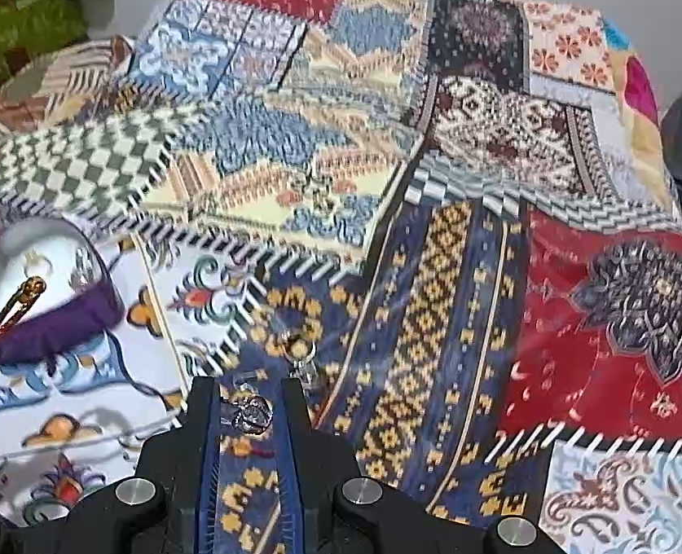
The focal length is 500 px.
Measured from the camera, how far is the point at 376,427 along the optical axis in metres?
0.242

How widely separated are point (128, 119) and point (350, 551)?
0.424 metres

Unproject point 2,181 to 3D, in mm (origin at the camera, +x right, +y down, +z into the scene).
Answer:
(-338, -99, 420)

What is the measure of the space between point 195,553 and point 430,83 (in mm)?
623

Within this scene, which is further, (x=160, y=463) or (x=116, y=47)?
(x=116, y=47)

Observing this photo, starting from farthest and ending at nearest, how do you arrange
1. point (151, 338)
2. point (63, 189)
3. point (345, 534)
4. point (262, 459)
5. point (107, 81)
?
point (107, 81) > point (63, 189) > point (151, 338) > point (262, 459) > point (345, 534)

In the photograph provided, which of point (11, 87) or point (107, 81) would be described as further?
point (11, 87)

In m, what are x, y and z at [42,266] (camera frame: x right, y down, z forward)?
(-0.190, -0.007, 0.282)

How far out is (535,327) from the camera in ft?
0.891

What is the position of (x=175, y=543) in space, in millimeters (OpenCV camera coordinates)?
(-24, 42, 68)

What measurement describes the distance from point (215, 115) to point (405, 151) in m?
0.165

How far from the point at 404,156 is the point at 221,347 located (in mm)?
212

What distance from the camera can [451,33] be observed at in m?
0.634

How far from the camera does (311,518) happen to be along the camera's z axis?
76 mm

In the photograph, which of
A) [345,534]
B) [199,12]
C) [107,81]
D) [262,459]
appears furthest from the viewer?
[199,12]

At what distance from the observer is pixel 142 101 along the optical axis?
572 mm

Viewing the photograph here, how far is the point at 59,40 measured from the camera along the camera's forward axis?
1450mm

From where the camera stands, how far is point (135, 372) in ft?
0.847

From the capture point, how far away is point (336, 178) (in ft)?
1.123

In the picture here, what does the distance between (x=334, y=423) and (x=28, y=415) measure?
0.539ft

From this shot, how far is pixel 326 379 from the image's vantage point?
0.268 meters

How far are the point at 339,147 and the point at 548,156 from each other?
0.920 feet

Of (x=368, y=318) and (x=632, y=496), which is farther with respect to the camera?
(x=368, y=318)
